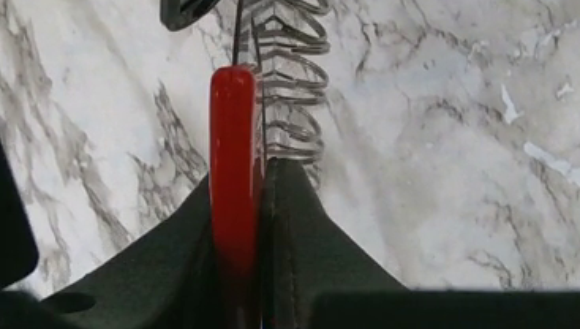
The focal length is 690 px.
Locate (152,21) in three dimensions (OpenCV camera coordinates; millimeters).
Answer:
(-84, -87, 410)

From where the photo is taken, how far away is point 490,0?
30.7 centimetres

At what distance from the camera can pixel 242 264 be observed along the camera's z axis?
104mm

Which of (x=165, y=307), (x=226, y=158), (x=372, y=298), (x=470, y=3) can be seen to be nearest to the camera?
(x=372, y=298)

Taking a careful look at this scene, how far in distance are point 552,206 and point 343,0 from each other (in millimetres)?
141

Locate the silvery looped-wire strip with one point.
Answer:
(294, 3)

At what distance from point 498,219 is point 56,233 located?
0.324 meters

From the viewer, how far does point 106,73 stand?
0.441 metres

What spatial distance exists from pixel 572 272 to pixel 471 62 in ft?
0.355

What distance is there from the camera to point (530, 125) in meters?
0.315

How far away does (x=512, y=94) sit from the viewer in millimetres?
315

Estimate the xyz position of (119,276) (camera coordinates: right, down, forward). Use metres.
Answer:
(-0.021, 0.013, 0.085)

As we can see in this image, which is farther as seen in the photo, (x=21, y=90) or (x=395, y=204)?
(x=21, y=90)

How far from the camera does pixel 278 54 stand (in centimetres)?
37.1

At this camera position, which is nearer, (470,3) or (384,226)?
(470,3)

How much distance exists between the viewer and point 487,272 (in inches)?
13.62

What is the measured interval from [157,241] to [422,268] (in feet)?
0.931

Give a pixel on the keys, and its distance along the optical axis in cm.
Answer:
(236,119), 9.4 cm

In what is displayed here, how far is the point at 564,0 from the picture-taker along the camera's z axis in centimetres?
29.2
